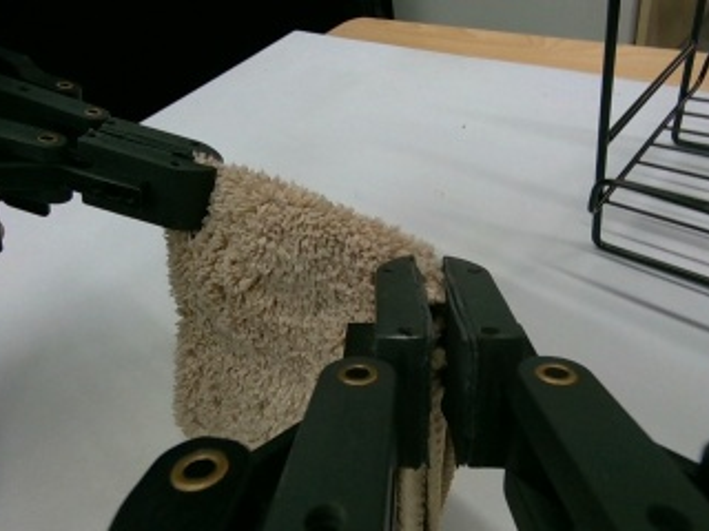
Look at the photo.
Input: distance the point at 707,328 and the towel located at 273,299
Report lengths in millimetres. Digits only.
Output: 189
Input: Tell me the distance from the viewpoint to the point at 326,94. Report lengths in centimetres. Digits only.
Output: 47.1
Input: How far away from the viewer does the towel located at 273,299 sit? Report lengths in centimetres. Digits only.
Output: 15.8
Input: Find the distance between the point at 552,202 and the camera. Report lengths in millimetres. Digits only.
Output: 284
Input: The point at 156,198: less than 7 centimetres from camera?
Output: no
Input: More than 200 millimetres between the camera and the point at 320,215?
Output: no
